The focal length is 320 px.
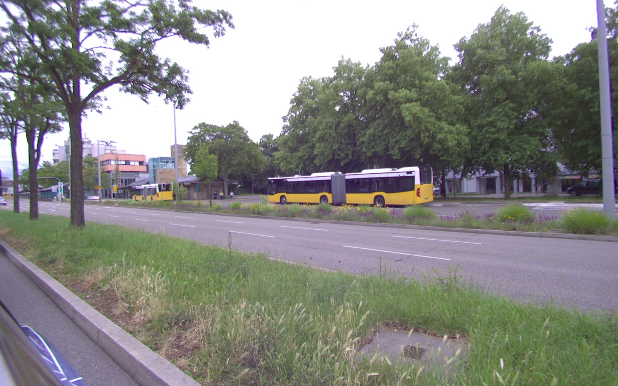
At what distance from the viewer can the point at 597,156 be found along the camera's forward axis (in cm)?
2505

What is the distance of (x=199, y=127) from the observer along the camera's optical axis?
52.6 metres

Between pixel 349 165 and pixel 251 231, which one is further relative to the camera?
pixel 349 165

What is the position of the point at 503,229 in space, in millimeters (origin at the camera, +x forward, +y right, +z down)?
(12054, 7474, 1371)

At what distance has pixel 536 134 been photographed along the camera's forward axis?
25.8 metres

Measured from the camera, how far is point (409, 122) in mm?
23498

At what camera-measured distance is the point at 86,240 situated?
8.37 metres

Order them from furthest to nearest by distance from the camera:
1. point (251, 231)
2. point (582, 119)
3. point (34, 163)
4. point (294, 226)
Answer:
point (582, 119) → point (34, 163) → point (294, 226) → point (251, 231)

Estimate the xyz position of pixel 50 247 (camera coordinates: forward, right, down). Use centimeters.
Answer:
(817, -647, 138)

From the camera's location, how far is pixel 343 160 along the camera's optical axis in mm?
33590

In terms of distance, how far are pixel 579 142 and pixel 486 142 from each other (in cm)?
726

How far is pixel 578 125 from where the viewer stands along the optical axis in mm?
25248

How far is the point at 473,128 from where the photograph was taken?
2719cm

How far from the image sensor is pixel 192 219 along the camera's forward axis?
21.7 m

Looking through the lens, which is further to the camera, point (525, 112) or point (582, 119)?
point (525, 112)

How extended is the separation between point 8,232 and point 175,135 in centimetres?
2385

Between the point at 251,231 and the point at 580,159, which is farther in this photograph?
the point at 580,159

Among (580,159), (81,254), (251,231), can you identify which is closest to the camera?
(81,254)

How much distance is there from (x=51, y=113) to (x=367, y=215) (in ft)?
53.0

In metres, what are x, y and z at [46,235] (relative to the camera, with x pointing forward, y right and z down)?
(9.54, -7.66, 1.26)

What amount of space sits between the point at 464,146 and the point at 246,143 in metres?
34.2

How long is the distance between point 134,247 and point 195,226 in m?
8.79

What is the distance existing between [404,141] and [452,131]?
3.44 m
